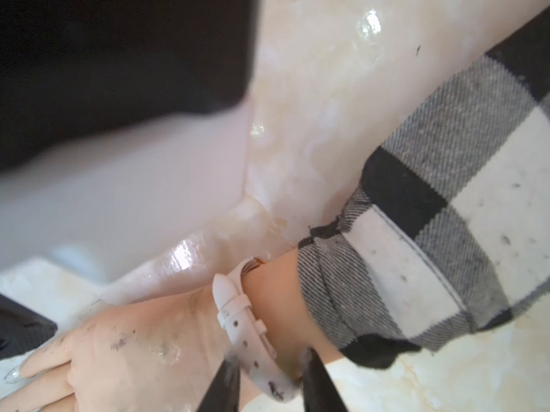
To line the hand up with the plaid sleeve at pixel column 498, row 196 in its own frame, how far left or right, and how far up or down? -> 7.3 centimeters to the right, 5.7 centimeters up
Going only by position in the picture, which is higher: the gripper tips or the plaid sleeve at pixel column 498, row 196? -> The plaid sleeve at pixel column 498, row 196
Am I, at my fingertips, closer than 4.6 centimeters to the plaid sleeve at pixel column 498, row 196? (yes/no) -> No
